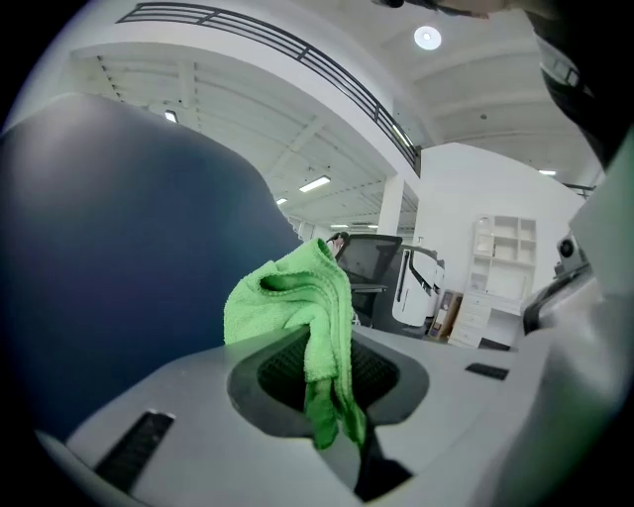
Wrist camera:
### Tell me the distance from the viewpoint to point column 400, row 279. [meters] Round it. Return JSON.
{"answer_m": 1.51}

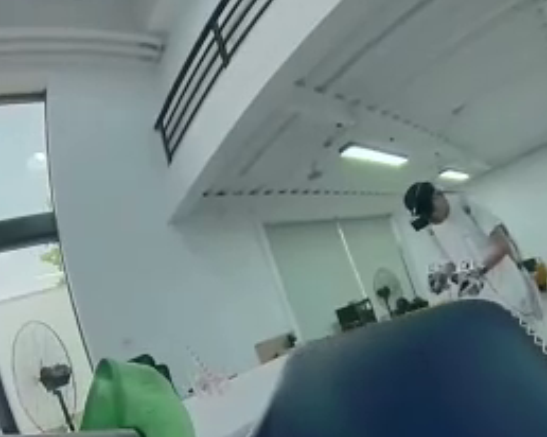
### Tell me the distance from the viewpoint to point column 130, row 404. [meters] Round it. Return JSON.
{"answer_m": 0.19}

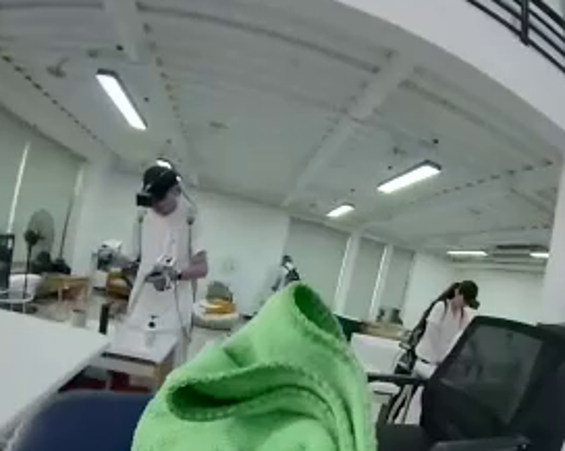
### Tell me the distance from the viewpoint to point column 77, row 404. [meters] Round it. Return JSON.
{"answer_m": 0.22}

